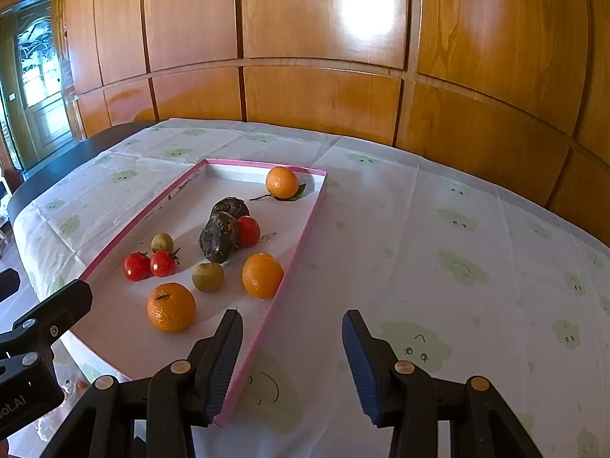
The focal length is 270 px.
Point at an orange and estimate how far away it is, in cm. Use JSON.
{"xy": [262, 271], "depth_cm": 20.5}
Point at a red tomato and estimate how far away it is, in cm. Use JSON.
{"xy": [250, 232], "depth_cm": 25.3}
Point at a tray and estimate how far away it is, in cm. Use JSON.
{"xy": [115, 330], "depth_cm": 19.0}
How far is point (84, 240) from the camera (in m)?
0.283
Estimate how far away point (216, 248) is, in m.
0.227
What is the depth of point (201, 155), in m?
0.443
